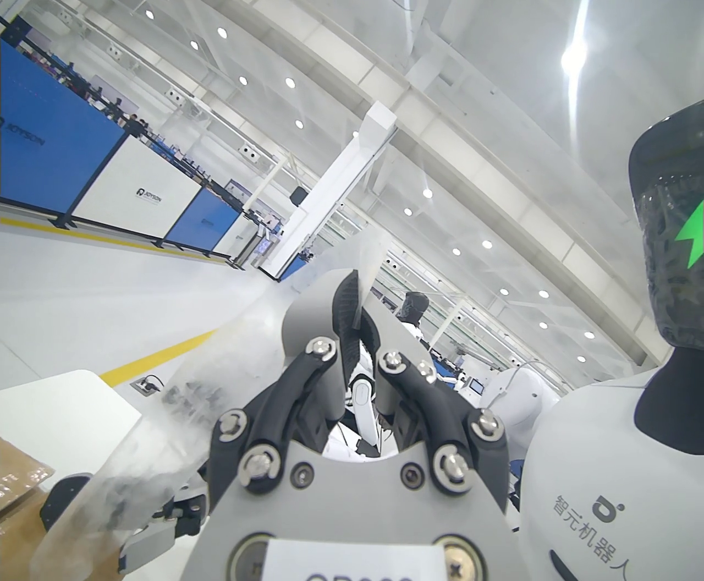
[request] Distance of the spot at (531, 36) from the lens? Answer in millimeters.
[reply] Depth: 5012 millimeters.
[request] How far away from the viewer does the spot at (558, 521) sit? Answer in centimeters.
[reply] The camera is 21.3 centimeters from the spot at (558, 521).
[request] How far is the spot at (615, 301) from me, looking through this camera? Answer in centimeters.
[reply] I'd estimate 726.1 centimeters.
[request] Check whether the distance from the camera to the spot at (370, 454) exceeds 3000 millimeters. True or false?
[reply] false
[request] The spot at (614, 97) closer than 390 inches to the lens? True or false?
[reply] true
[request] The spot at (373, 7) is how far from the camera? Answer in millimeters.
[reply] 6194 millimeters, roughly.
